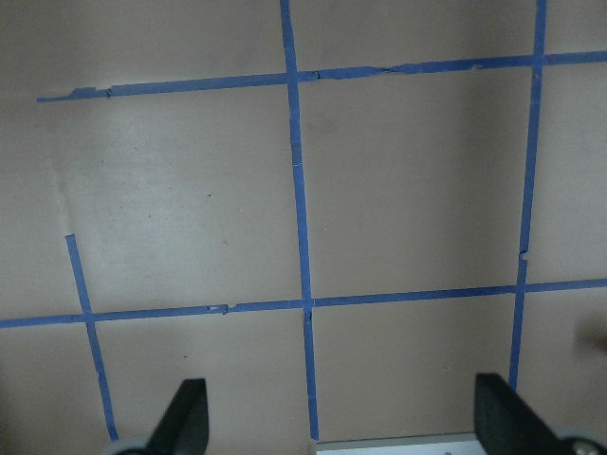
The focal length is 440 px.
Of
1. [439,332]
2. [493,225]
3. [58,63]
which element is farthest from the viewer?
[439,332]

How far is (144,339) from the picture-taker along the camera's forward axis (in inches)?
19.63

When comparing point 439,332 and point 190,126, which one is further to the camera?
point 439,332

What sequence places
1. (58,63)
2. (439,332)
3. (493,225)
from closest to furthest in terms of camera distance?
(58,63), (493,225), (439,332)

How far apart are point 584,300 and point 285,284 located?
13.31 inches

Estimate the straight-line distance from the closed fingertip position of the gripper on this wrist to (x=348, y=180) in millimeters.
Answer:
312

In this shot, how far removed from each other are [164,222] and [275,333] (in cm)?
17.4

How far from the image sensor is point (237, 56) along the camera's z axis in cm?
41.6

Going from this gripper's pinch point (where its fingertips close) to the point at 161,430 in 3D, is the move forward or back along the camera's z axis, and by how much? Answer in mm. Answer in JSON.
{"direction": "back", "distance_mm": 47}

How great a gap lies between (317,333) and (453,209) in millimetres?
204

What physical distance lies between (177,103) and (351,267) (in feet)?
0.80

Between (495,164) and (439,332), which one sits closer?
(495,164)

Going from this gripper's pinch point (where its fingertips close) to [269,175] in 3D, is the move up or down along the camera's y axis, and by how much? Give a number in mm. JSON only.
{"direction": "up", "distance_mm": 110}

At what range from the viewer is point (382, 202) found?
1.503ft

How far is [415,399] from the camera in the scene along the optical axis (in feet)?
1.73

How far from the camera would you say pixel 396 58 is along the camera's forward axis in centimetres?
41.9

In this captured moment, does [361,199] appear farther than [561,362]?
No

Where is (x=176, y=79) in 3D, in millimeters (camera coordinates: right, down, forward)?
(-127, -140, 421)

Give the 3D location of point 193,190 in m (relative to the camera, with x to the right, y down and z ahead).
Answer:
(-0.119, -0.036, 0.451)

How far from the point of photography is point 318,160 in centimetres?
44.5

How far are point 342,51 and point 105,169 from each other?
263 millimetres

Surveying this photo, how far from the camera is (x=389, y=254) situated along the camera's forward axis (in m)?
0.47

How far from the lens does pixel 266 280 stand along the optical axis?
18.93 inches

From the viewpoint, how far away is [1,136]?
1.419 ft

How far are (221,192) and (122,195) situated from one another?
10.1cm

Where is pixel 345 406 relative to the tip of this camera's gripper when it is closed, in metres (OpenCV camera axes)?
(0.033, 0.159, 0.369)

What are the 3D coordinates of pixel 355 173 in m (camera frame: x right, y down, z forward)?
(0.047, -0.052, 0.449)
